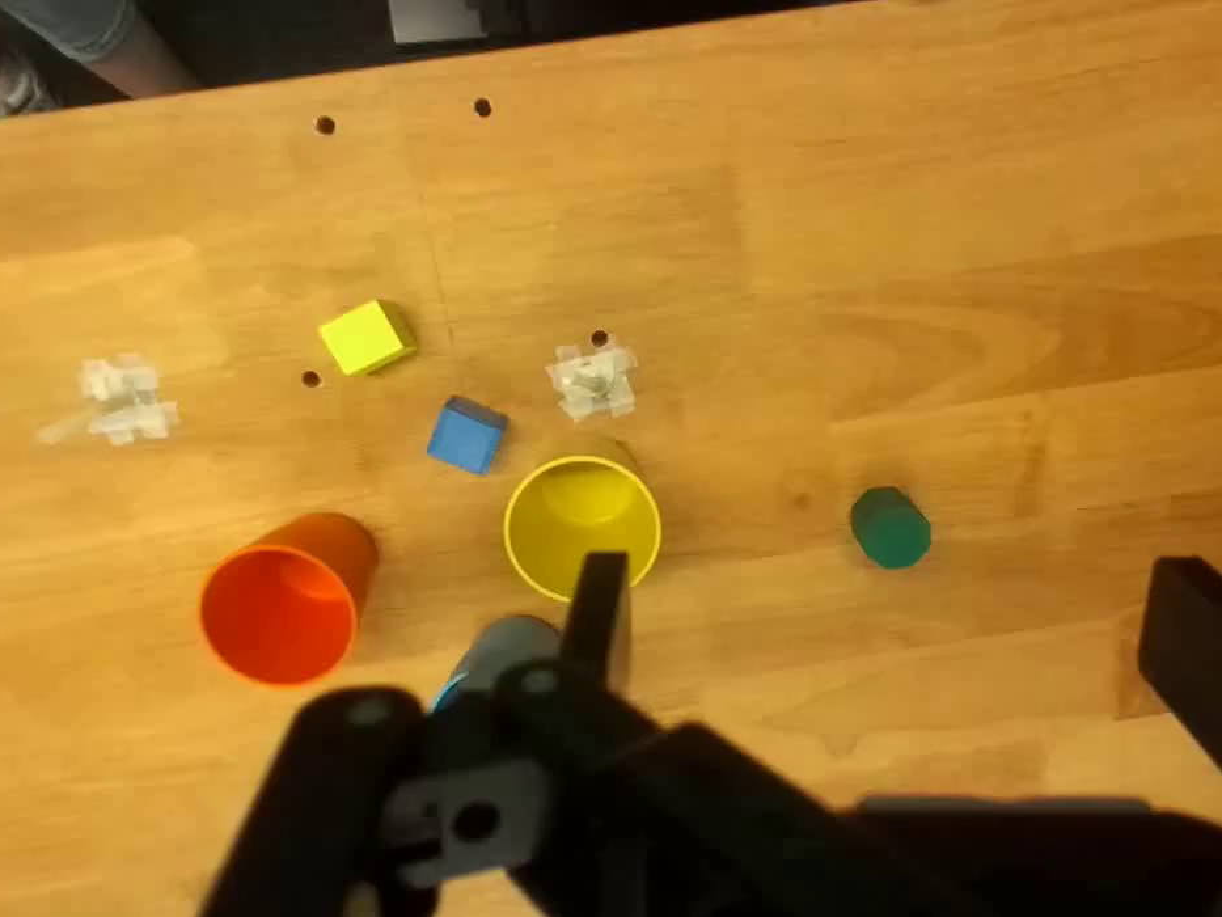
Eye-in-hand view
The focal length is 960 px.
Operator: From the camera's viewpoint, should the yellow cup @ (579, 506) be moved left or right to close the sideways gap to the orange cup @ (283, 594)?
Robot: left
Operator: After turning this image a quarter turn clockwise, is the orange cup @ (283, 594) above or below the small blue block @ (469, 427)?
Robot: above
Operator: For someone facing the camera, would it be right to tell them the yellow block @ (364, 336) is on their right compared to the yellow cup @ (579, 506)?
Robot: yes
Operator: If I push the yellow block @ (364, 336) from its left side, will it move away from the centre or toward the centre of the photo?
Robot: toward the centre
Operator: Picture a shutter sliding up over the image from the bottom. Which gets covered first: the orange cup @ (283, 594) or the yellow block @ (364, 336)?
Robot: the orange cup
